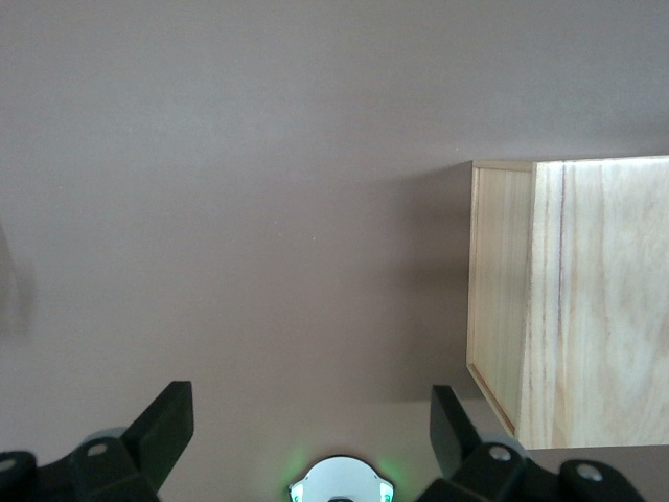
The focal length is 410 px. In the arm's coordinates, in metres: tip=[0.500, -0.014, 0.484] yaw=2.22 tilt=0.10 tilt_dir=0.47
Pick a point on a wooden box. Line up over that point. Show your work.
Wooden box: pixel (568, 337)
Where the gripper would land: (337, 236)
Offset right in the picture ≈ 0.263 m
Offset up in the picture ≈ -0.090 m
Picture right, in the arm's axes = (cos(yaw), sin(yaw)) = (cos(2.22), sin(2.22)) = (-0.605, 0.797)
Picture up, in the arm's axes = (-sin(yaw), cos(yaw)) = (-0.797, -0.605)
Move = offset right × picture right + offset up × picture up = 0.263 × (-0.605, 0.797) + (-0.090) × (-0.797, -0.605) = (-0.087, 0.264) m
Target = tip + move = (0.500, -0.014) + (-0.087, 0.264) = (0.413, 0.250) m
Distance to move = √((-0.087)² + 0.264²) = 0.278 m
Lined up to begin with (within 0.02 m)? 0.278 ≥ 0.02, so no
